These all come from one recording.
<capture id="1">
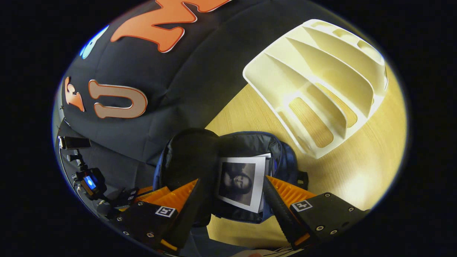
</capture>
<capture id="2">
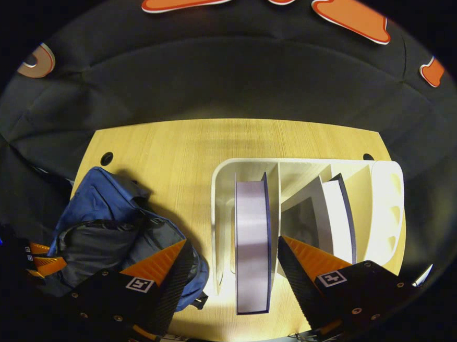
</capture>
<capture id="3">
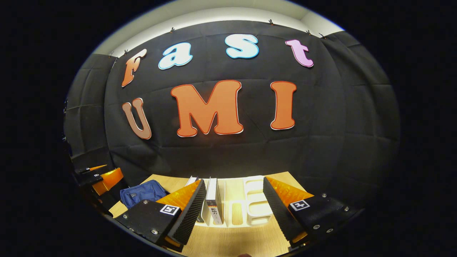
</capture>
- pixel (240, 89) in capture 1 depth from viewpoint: 19.8 inches
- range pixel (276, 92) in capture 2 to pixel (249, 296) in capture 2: 16.0 inches
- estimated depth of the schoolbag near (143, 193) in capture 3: 15.3 inches
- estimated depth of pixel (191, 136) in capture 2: 17.7 inches
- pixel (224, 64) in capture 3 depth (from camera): 20.4 inches
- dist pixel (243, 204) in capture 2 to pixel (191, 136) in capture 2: 13.5 inches
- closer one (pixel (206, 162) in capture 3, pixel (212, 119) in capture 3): Pixel (212, 119) in capture 3
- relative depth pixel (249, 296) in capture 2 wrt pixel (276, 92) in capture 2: -8.3 inches
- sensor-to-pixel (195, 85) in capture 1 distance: 15.7 inches
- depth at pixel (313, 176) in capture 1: 8.6 inches
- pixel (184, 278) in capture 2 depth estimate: 4.1 inches
